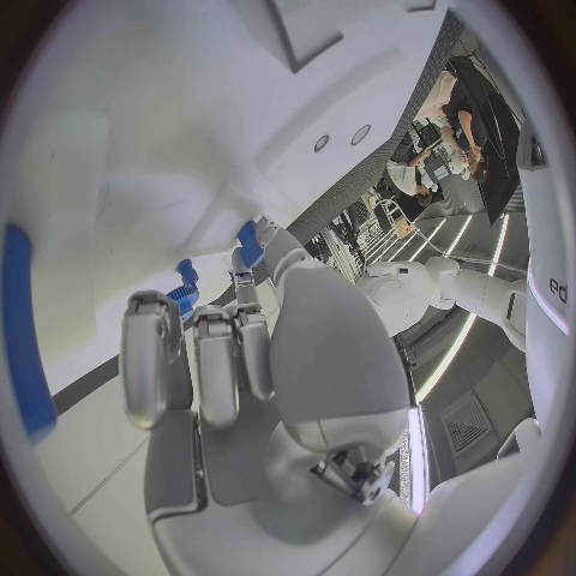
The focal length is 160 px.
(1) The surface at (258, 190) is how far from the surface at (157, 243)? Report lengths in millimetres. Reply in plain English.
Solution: Measured point to point, the surface at (157, 243) and the surface at (258, 190) are 72 mm apart.
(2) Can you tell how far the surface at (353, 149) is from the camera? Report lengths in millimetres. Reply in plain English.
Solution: In this image, the depth of the surface at (353, 149) is roughly 134 mm.
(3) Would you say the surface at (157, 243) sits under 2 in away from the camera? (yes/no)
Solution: no
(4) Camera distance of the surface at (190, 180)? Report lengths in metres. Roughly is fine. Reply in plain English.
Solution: Relative to the camera, the surface at (190, 180) sits at a depth of 0.06 m.
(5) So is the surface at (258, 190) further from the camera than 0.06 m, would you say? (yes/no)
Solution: yes
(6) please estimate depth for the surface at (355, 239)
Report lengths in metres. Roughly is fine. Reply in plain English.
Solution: The surface at (355, 239) lies at roughly 0.72 m from the camera.
